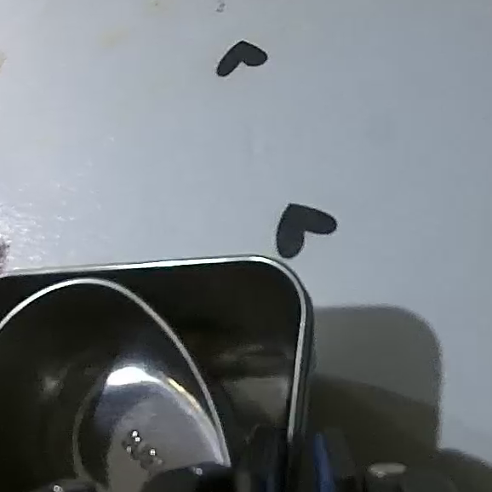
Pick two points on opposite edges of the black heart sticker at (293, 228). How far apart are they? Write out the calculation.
Physical size ≈ 2.0 cm
Edges: (275, 240), (323, 211)
Size in pixels = √((323 - 275)² + (240 - 211)²) = 56 px
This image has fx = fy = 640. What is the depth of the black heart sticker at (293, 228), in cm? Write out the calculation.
Distance from the camera = focal length · physical size / size in pixels = 640 · 2.0 / 56 = 22.9 cm
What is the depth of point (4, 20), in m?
0.364
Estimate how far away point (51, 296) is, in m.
0.168
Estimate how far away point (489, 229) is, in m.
0.205
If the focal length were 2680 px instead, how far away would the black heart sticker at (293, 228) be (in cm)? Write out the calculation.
Distance from the camera = focal length · physical size / size in pixels = 2680 · 2.0 / 56 = 95.7 cm
